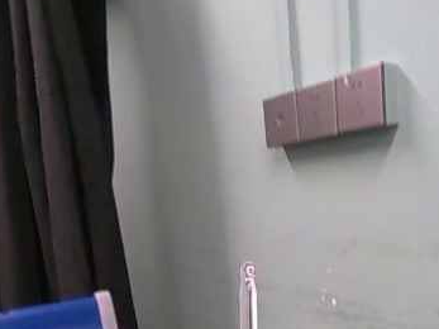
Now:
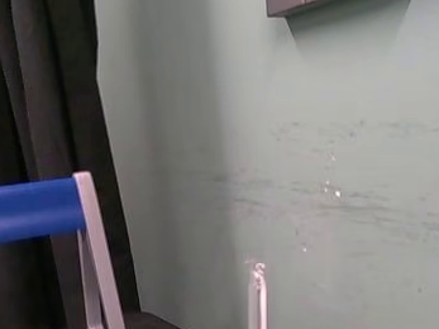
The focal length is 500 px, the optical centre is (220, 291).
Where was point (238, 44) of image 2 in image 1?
[241, 165]
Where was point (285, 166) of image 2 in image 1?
[285, 274]
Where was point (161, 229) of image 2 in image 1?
[168, 321]
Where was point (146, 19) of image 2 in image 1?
[158, 136]
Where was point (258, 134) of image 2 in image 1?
[260, 244]
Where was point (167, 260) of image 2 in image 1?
out of view
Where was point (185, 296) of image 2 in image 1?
out of view
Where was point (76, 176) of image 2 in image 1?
[97, 296]
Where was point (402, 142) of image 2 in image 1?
[390, 262]
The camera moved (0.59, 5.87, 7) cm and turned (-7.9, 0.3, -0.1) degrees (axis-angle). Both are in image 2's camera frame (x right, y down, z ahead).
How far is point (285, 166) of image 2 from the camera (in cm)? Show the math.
In image 1: (285, 274)
Lens distortion: small
With the camera's turn undone = (285, 274) rotated by (7.9, -0.3, 0.1) degrees = (283, 204)
Disparity in y = 204 - 166 = 38 px
Pixels from centre = 204 - 291 = -87 px
Depth = (focal length * move down - pixels from centre * move ahead) / disparity = (500 * 5.87 - (-87) * 7) / 38 = (2935 - (-609)) / 38 = 3544 / 38 = 93.3 cm
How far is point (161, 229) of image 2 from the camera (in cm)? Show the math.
In image 1: (168, 321)
Lens distortion: small
With the camera's turn undone = (168, 321) rotated by (7.9, -0.3, 0.1) degrees = (165, 252)
Disparity in y = 252 - 229 = 23 px
Pixels from centre = 252 - 291 = -39 px
Depth = (focal length * move down - pixels from centre * move ahead) / disparity = (500 * 5.87 - (-39) * 7) / 23 = (2935 - (-273)) / 23 = 3208 / 23 = 139.5 cm
